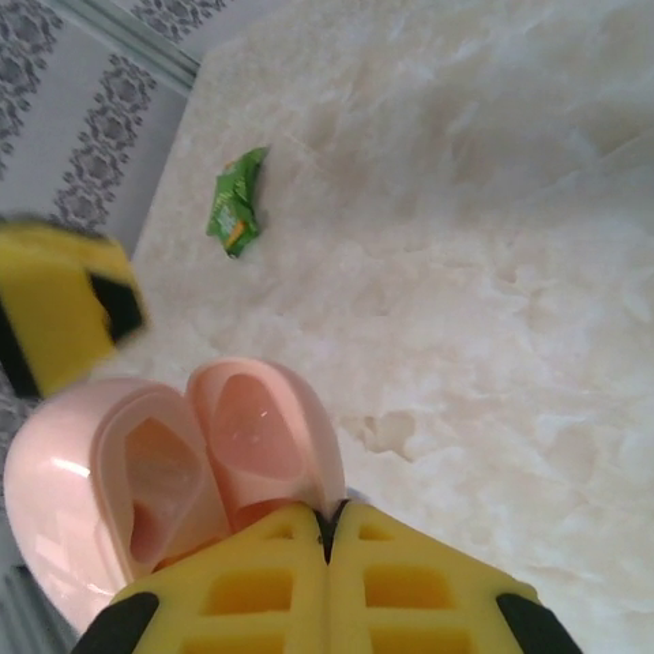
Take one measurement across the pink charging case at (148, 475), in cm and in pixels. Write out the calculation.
Physical size ≈ 5.2 cm
Endpoints: (16, 539), (316, 396)
Size in the image = √((316 - 16)² + (539 - 396)²) = 332 px
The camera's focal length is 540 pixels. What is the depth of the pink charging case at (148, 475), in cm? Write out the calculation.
Distance from the camera = focal length × physical size / size in the image = 540 × 5.2 / 332 = 8.5 cm
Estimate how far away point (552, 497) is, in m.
0.233
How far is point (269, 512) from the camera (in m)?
0.087
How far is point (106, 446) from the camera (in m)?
0.072
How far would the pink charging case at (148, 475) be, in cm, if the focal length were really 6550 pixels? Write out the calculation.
Distance from the camera = focal length × physical size / size in the image = 6550 × 5.2 / 332 = 102.6 cm
